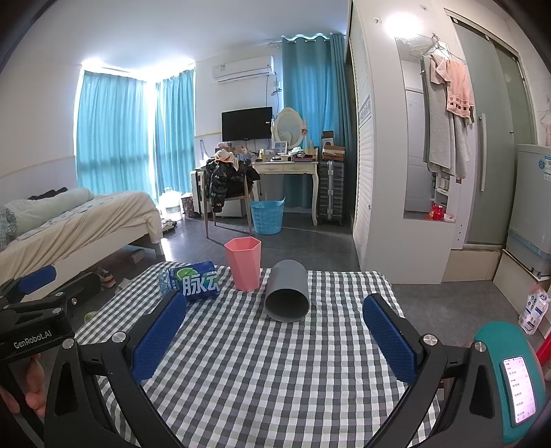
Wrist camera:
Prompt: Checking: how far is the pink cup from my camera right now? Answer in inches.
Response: The distance between the lens and the pink cup is 15.7 inches.

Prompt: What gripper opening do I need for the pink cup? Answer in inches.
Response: The pink cup is approximately 2.3 inches in width.

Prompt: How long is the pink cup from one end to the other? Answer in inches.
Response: In the real world, the longest dimension of the pink cup is about 4.3 inches.

